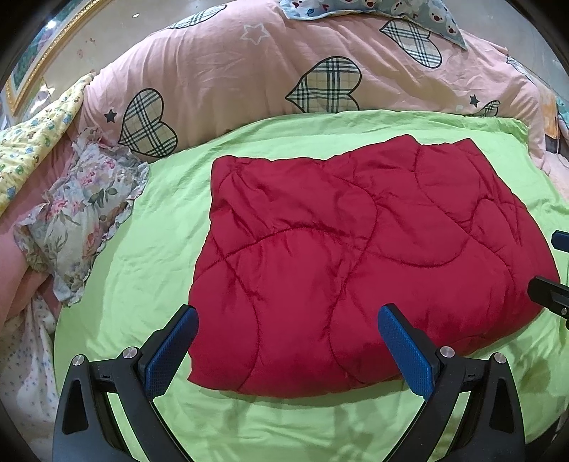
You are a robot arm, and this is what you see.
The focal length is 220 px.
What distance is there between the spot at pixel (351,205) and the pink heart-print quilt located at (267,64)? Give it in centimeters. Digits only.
40.6
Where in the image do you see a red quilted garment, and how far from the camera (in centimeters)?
(355,248), 20.8 cm
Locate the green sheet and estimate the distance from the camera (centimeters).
(142,256), 38.6 cm
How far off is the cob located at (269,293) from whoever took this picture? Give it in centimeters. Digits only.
No cob in this image
